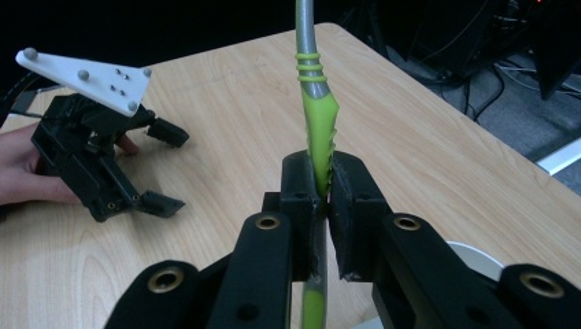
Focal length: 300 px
How far from the camera would you say the spot at pixel (566, 59) is? Tell me briefly.
Answer: Measured from the camera, the spot at pixel (566, 59) is 121.6 cm away.
How far from the camera would you say the toothbrush at (318, 129) is? Tell me briefly.
Answer: Measured from the camera, the toothbrush at (318, 129) is 9.4 cm away.
How far from the camera would you say the spot at pixel (419, 29) is? Tell me briefly.
Answer: Measured from the camera, the spot at pixel (419, 29) is 137.2 cm away.
How far from the camera would you say the spot at pixel (239, 192) is? Tell me briefly.
Answer: Measured from the camera, the spot at pixel (239, 192) is 31.7 cm away.
How far from the camera would you say the spot at pixel (526, 95) is? Tell me briefly.
Answer: Measured from the camera, the spot at pixel (526, 95) is 150.6 cm away.
How far from the camera would you say the spot at pixel (132, 259) is? Tell me briefly.
Answer: Measured from the camera, the spot at pixel (132, 259) is 26.5 cm away.
